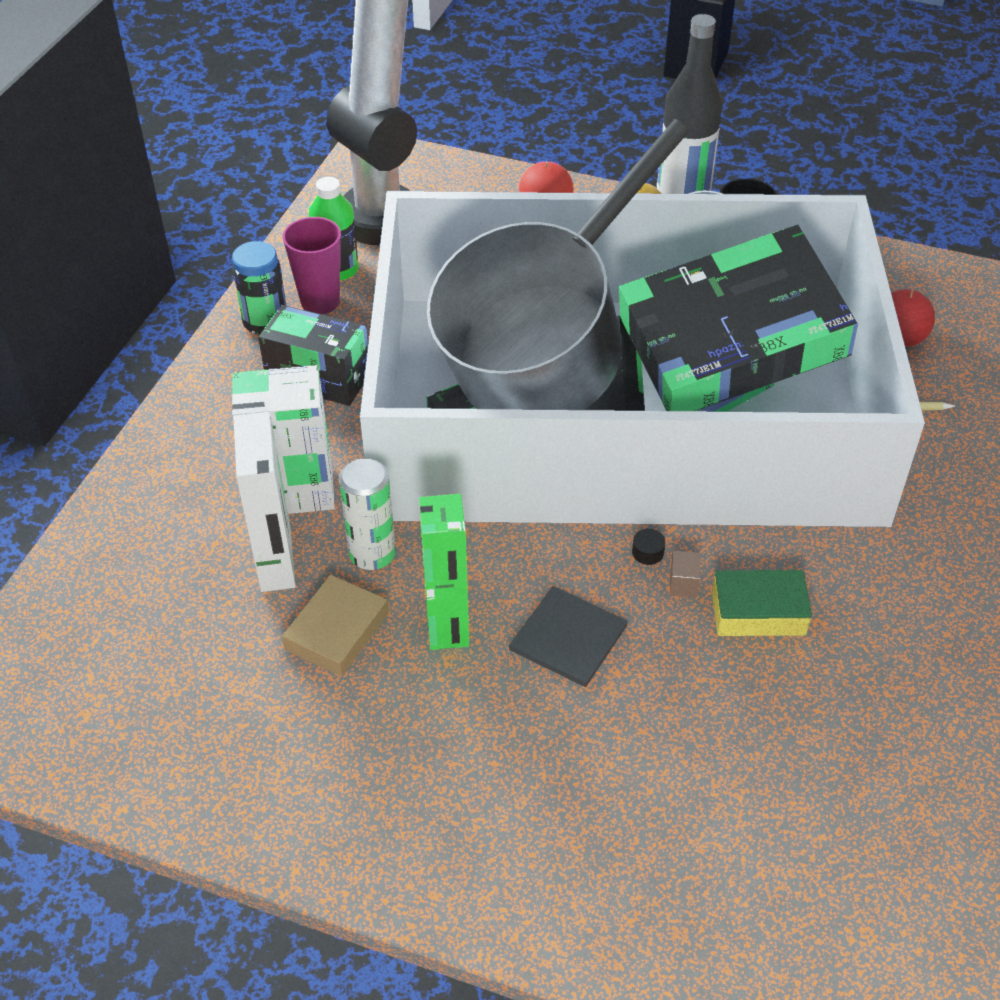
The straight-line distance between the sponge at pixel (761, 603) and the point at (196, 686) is two feet.
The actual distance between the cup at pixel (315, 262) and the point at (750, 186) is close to two feet.
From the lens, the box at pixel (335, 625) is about five feet away.
